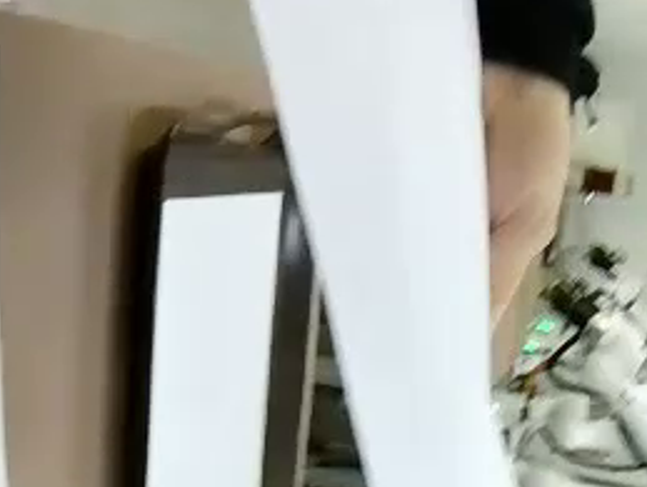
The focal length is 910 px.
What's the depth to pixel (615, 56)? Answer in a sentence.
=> Seen from the camera, pixel (615, 56) lies at a depth of 5071 millimeters.
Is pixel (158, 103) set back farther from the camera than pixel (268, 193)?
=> No.
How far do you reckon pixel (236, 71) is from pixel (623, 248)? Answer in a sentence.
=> A straight line from pixel (236, 71) to pixel (623, 248) would be 4953 millimeters long.
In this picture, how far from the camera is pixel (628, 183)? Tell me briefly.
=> The depth at pixel (628, 183) is 5193 millimeters.
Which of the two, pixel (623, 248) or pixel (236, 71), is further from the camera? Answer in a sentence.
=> Of pixel (623, 248) and pixel (236, 71), the one sitting further away is pixel (623, 248).
